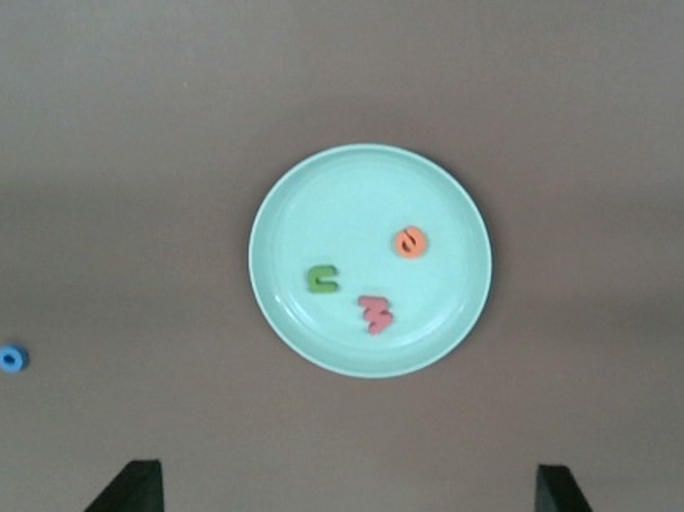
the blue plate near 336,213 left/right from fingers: left 3.6 centimeters
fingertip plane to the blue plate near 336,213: 37.3 centimeters
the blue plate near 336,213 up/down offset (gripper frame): up 4.6 centimeters
